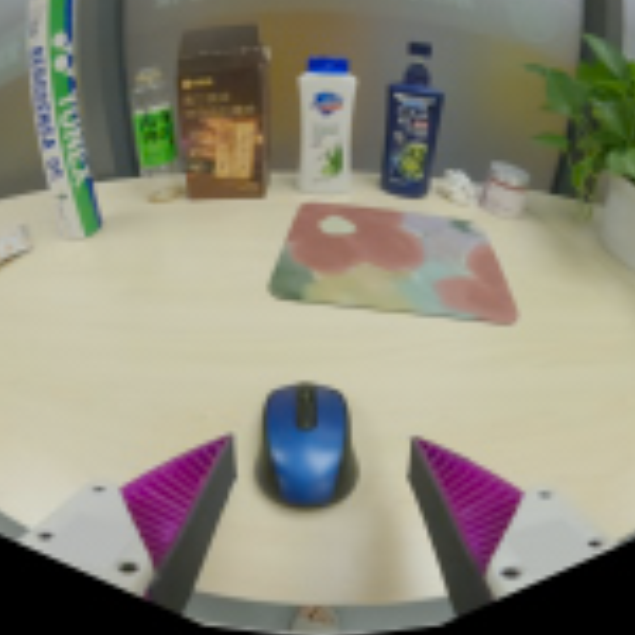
Is the camera closer to point (336, 548) than to point (336, 52)?
A. No
B. Yes
B. Yes
Q: distance between point (387, 61) and point (336, 548)?
A. 69.9 centimetres
B. 45.3 centimetres
C. 29.4 centimetres
A. 69.9 centimetres
Which has the larger distance to the camera, point (361, 179) or point (302, 476)?
A. point (302, 476)
B. point (361, 179)
B. point (361, 179)
Quick one: depth of point (82, 179)?
A. 63.4 centimetres
B. 40.1 centimetres
C. 25.4 centimetres
B. 40.1 centimetres
